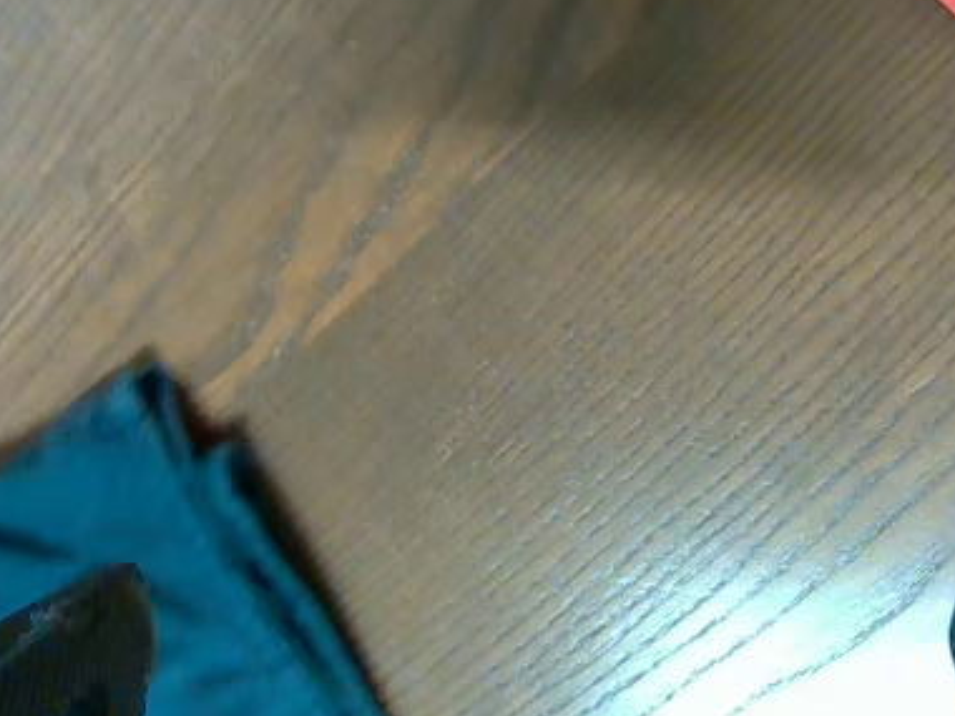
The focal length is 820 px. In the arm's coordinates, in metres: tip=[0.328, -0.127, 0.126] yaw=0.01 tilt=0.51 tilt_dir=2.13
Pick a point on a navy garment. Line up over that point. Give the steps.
Navy garment: pixel (109, 496)
Going straight down, the gripper lands at: (685, 454)
Gap right in the image ~ -0.200 m
Gap up in the image ~ -0.026 m
Image right, in the arm's axes = (cos(yaw), sin(yaw)) = (cos(0.01), sin(0.01)) = (1.000, 0.010)
Image up, in the arm's axes = (-sin(yaw), cos(yaw)) = (-0.010, 1.000)
Move = gap right * image right + gap up * image up = -0.200 * (1.000, 0.010) + (-0.026) * (-0.010, 1.000) = (-0.200, -0.028) m
Goal = tip + move = (0.328, -0.127) + (-0.200, -0.028) = (0.128, -0.155) m
Length of the move = sqrt((-0.200)**2 + (-0.028)**2) = 0.202 m
Lined up to begin with (within 0.02 m)? 0.202 >= 0.02, so no
